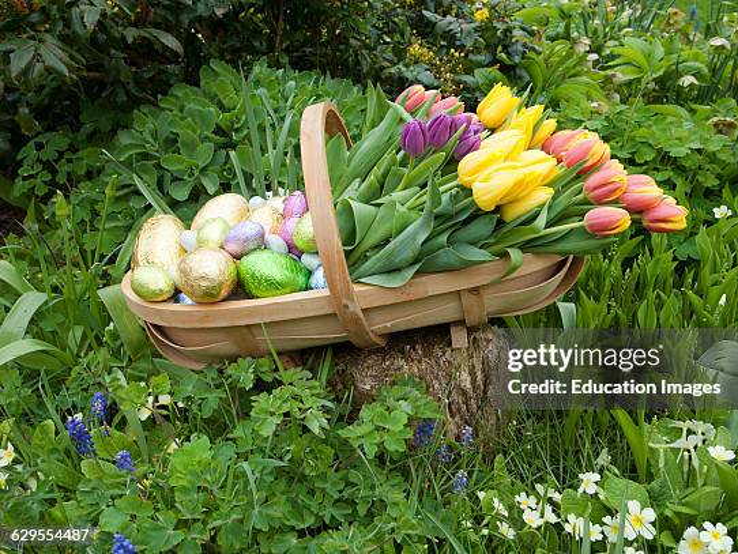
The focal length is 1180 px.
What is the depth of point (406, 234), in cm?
125.2
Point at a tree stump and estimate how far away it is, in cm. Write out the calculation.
Pixel: (430, 369)
Endpoints: (334, 361), (501, 369)
Size in the image = sqrt((501 - 334)**2 + (369 - 361)**2) = 167 px
Real size ~ 19.3 cm
Distance from the camera = focal length * real size / size in the image = 1180 * 19.3 / 167 = 136.4 cm
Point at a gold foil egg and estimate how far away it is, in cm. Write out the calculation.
Pixel: (207, 275)
Endpoints: (177, 279), (236, 270)
Size in the image = sqrt((236 - 177)**2 + (279 - 270)**2) = 60 px
Real size ~ 6.2 cm
Distance from the camera = focal length * real size / size in the image = 1180 * 6.2 / 60 = 121.9 cm
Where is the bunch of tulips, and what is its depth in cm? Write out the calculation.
Pixel: (481, 188)
Endpoints: (334, 188), (685, 210)
Size in the image = sqrt((685 - 334)**2 + (210 - 188)**2) = 352 px
Real size ~ 39.0 cm
Distance from the camera = focal length * real size / size in the image = 1180 * 39.0 / 352 = 130.7 cm
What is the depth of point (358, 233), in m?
1.271
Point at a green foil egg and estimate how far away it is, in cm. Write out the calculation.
Pixel: (271, 274)
Endpoints: (238, 271), (308, 278)
Size in the image = sqrt((308 - 238)**2 + (278 - 271)**2) = 70 px
Real size ~ 7.5 cm
Distance from the camera = focal length * real size / size in the image = 1180 * 7.5 / 70 = 126.4 cm
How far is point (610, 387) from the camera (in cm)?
141.6
